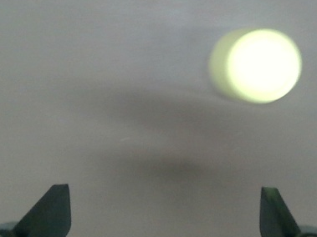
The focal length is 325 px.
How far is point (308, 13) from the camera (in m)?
0.32
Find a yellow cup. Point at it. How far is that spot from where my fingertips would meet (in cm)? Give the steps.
Where the fingertips would meet: at (168, 194), depth ≈ 16.4 cm
Yellow cup: at (256, 66), depth ≈ 24.5 cm
Ahead = object depth - fingertip depth = 24.5 - 16.4 = 8.1 cm
Right of the fingertips ≈ 6.1 cm
Down from the fingertips ≈ -6.8 cm
Straight-line distance = sqrt(ahead^2 + right^2 + down^2) = sqrt(8.1^2 + 6.1^2 + (-6.8)^2) = 12.2 cm
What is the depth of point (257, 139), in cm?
32.9
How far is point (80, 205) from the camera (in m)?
0.33
